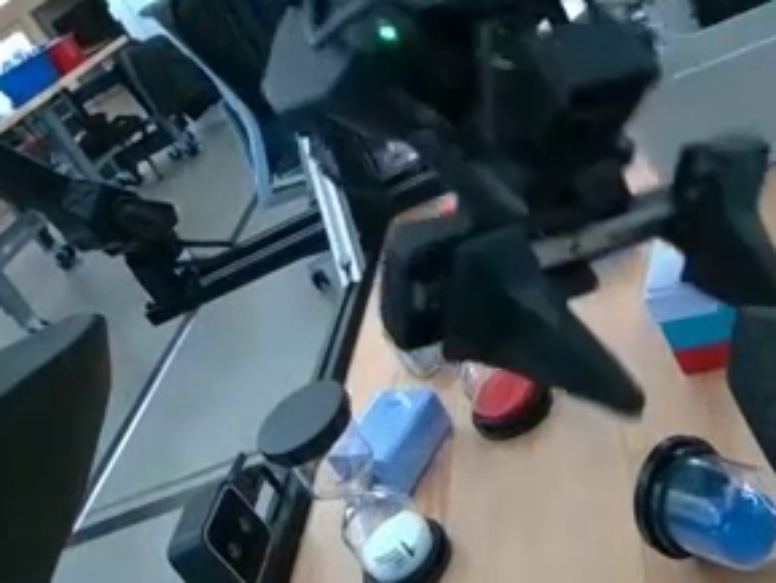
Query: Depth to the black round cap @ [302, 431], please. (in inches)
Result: 14.9 inches from the camera.
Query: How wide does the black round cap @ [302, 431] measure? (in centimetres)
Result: I'd say 4.3 centimetres.
